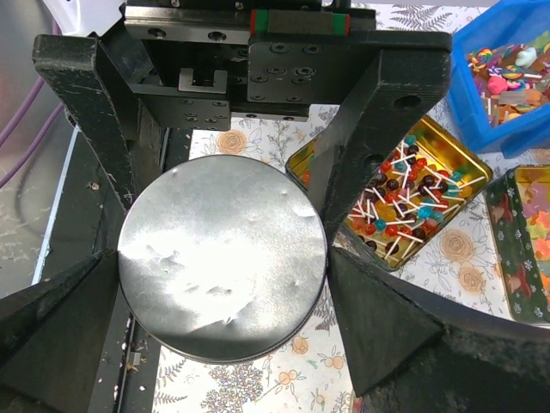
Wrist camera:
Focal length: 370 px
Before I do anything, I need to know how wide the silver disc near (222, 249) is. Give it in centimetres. 7.9cm, roughly.
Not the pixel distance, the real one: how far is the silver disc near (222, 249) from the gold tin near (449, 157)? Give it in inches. My estimate is 16.5in.
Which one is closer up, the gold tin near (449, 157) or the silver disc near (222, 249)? The silver disc is closer.
